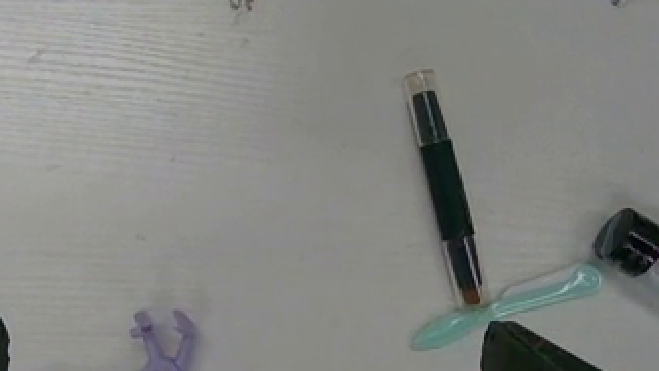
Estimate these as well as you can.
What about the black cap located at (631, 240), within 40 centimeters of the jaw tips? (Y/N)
Y
